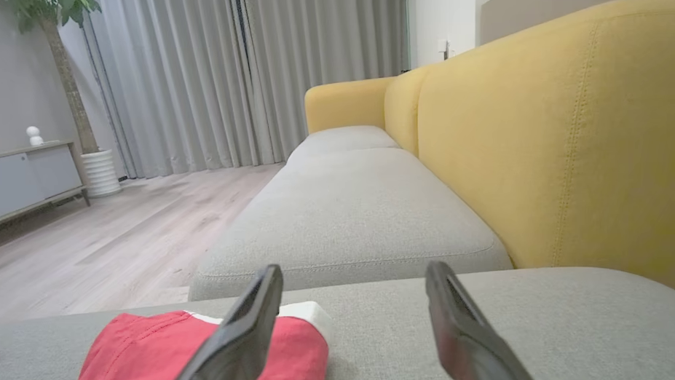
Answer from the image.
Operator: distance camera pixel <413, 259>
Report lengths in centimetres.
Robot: Around 56.3 cm.
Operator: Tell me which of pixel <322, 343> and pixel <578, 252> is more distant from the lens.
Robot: Pixel <578, 252> sits farther back.
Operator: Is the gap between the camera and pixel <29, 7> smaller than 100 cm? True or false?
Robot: false
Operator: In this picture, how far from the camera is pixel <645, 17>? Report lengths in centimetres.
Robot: Close to 45.5 cm.
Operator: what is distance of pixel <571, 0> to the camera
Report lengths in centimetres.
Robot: 96.9 cm, roughly.
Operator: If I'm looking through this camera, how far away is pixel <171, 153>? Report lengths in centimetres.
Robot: About 377.0 cm from the camera.
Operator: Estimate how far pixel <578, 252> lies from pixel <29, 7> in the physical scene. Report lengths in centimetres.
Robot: Around 366.7 cm, point to point.
